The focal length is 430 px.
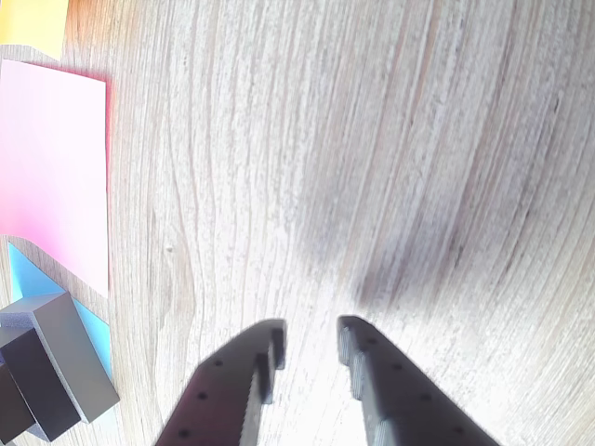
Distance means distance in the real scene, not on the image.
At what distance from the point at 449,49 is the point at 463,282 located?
0.072m

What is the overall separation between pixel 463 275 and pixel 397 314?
2.7 cm

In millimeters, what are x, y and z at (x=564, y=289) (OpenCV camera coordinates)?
(88, 25, 109)

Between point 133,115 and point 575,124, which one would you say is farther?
point 133,115

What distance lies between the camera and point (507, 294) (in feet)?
0.390

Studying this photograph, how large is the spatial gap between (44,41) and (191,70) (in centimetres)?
10.2

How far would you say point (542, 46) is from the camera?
0.094 meters

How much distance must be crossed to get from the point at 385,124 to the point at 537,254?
0.062 m

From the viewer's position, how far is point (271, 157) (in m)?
0.142

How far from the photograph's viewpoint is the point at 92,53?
0.546ft

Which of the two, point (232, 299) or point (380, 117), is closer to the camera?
point (380, 117)

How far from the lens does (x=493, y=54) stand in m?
0.101

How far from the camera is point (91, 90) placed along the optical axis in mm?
173

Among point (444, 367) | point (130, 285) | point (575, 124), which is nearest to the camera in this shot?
point (575, 124)

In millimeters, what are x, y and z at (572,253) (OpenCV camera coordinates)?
(87, 13, 105)

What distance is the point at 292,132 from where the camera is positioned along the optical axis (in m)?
0.136

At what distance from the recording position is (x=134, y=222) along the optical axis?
0.600ft
